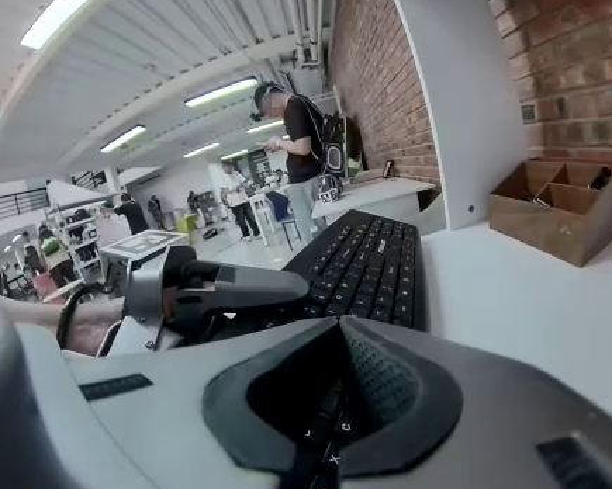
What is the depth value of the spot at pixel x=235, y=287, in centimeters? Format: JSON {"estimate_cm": 16.4}
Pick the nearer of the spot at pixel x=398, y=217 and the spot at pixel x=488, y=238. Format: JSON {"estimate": "spot at pixel x=488, y=238"}
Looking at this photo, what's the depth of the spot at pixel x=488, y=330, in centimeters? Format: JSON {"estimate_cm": 16.4}
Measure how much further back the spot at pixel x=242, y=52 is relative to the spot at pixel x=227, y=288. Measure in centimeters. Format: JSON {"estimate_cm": 211.3}
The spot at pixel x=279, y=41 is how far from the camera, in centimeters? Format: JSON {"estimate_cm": 216.6}
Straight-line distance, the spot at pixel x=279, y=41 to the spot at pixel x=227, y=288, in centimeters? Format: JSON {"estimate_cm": 345.6}
